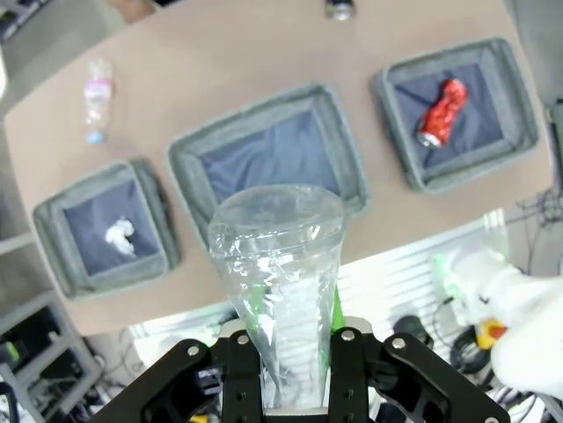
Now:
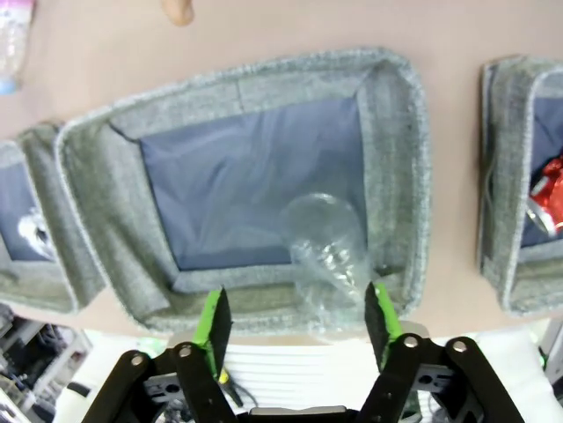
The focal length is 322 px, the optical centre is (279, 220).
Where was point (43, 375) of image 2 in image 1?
out of view
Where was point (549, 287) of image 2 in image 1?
[454, 176]
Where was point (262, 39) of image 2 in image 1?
[260, 94]
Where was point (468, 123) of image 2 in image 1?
[371, 109]
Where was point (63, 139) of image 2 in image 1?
[169, 149]
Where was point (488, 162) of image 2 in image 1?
[387, 124]
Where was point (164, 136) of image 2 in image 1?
[216, 152]
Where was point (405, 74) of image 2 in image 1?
[326, 90]
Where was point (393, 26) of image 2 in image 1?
[321, 74]
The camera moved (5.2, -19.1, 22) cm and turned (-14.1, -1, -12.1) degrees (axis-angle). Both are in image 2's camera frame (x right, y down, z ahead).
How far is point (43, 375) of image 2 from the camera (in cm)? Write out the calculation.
In image 1: out of view, so can't triangulate
Estimated depth ≈ 167.7 cm
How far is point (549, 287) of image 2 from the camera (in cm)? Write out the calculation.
In image 1: (454, 176)
Lens distortion: too large to triangulate
Estimated depth ≈ 23.9 cm
